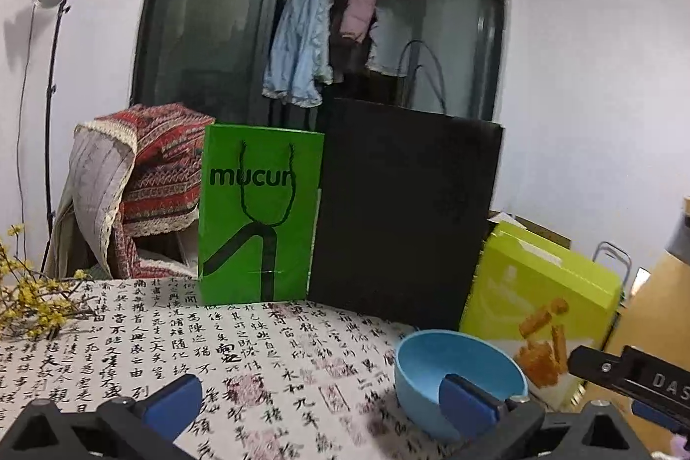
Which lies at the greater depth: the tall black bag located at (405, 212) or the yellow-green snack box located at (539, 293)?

The tall black bag.

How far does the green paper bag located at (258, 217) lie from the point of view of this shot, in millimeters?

Roughly 543 millimeters.

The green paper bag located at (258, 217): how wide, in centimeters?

Roughly 17.9 centimeters.

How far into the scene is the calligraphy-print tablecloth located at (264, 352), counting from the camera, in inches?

Roughly 18.9 inches.

